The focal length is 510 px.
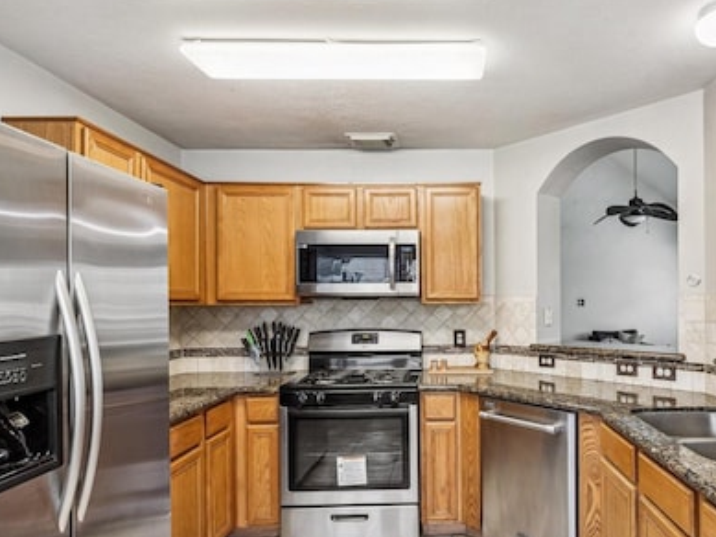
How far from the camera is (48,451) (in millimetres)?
1490

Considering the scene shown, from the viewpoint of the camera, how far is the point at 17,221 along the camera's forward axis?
4.79 feet

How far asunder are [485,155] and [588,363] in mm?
1609

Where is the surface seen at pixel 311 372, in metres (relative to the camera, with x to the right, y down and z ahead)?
(-0.27, 0.69, 3.46)

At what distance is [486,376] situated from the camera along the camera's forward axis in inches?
120

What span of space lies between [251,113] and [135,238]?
1.41 metres

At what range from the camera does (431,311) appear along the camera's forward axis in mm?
3528

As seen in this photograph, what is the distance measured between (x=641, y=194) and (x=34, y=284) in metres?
6.90

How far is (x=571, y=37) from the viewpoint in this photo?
2015mm

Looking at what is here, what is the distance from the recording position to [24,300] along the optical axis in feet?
4.77

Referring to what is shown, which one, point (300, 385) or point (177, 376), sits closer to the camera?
point (300, 385)

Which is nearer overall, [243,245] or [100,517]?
[100,517]

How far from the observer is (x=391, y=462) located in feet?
9.22

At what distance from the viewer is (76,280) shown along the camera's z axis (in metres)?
1.61

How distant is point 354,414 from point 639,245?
5.46 m

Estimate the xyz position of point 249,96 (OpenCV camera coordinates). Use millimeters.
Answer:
(-525, -879, 2848)

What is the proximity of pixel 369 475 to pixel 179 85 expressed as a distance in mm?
2230

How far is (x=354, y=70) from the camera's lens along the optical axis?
2326mm

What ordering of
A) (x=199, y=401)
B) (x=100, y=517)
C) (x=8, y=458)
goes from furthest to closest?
(x=199, y=401) > (x=100, y=517) > (x=8, y=458)

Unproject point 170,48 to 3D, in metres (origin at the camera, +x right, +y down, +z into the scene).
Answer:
(-0.75, -0.92, 2.39)

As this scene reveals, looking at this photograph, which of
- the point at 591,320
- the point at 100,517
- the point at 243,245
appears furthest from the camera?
the point at 591,320

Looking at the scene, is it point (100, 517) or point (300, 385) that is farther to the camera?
point (300, 385)

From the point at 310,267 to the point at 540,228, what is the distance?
1511 millimetres
